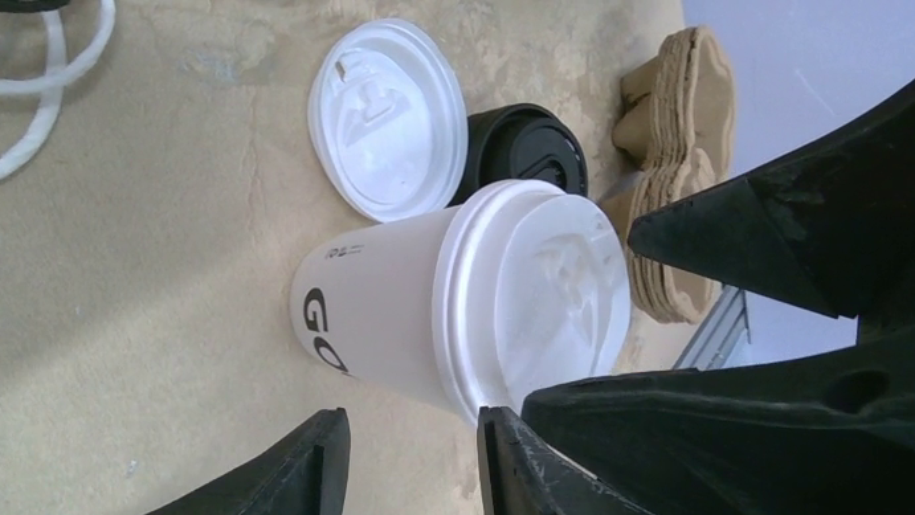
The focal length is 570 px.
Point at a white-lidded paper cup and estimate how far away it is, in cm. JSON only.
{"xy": [458, 303], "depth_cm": 16.4}
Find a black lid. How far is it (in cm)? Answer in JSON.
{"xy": [525, 146], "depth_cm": 29.6}
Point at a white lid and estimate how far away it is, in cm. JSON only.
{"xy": [388, 119], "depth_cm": 27.4}
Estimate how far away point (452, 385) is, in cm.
16.9
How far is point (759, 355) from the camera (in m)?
0.72
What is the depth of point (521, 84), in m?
0.36
